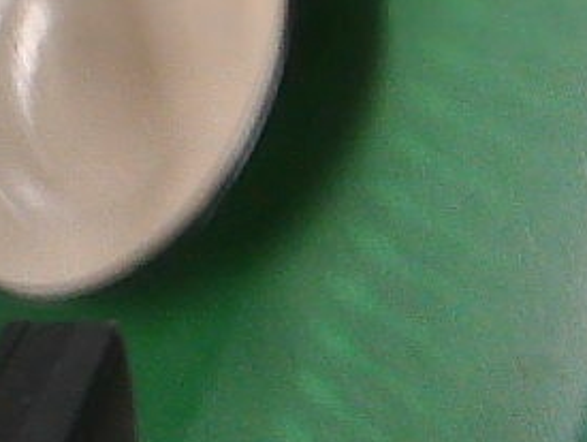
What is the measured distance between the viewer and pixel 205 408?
425 millimetres

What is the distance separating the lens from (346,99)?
1.347 ft

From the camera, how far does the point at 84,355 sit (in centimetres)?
10.9

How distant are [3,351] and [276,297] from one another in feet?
1.000

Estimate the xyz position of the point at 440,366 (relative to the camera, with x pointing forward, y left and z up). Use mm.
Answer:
(365, -50, -49)

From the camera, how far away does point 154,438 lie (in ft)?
1.436

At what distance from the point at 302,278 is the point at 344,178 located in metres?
0.041

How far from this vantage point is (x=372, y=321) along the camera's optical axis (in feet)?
1.263

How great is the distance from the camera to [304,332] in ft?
1.321

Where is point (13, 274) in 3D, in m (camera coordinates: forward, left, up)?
(0.446, 0.112, -0.021)

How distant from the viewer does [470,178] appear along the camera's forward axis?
370mm

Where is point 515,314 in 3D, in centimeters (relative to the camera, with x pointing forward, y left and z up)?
(35.1, -7.3, -3.1)

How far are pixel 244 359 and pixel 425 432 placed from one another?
85 mm

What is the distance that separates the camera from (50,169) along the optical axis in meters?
0.479

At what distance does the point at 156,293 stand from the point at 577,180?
0.190 m

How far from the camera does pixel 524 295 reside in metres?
0.350
